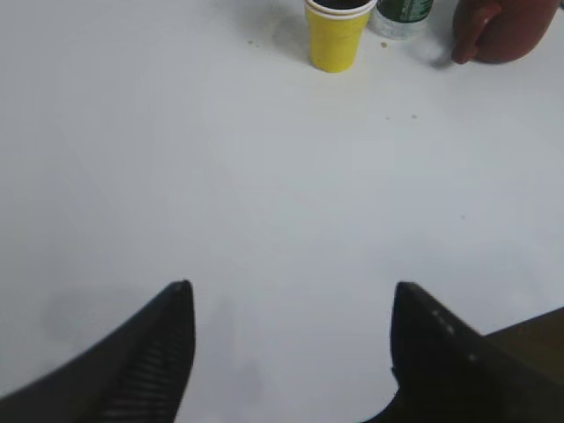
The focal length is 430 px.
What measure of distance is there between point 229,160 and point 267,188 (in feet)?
0.15

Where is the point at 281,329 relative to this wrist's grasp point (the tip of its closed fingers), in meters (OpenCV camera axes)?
(-0.003, 0.064, 0.205)

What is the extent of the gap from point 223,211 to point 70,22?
302 mm

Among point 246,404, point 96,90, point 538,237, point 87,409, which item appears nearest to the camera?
point 87,409

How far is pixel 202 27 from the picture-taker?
0.49m

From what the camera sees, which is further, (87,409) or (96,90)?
(96,90)

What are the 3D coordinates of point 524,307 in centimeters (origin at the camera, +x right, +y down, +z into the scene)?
(18.5, 8.5, 33.3)

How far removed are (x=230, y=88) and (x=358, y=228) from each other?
0.643ft

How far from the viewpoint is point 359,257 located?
1.156 feet

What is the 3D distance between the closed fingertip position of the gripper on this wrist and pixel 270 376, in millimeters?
211

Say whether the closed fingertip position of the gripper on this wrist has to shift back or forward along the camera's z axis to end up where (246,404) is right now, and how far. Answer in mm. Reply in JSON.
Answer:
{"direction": "forward", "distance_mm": 181}

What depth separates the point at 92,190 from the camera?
0.38 meters

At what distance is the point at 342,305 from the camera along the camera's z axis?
0.33 metres

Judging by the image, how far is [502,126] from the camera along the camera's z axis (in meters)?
0.42

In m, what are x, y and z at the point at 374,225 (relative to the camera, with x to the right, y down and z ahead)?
(0.079, 0.024, 0.367)

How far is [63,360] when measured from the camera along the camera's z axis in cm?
31.4

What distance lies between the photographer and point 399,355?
0.11 metres

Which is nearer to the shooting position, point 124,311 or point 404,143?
point 124,311

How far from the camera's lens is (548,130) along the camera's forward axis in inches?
16.35

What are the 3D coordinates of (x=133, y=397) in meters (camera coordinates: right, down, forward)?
(-0.026, 0.036, 0.078)

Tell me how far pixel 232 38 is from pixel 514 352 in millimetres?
397

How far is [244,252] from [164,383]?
10.21 inches

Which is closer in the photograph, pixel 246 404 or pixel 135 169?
pixel 246 404

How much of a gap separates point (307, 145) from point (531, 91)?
236 mm

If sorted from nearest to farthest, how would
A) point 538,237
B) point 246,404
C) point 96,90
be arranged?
point 246,404, point 538,237, point 96,90

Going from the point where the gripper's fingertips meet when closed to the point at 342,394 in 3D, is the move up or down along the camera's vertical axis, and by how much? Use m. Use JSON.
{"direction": "down", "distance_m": 0.102}

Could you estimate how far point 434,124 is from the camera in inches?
16.51
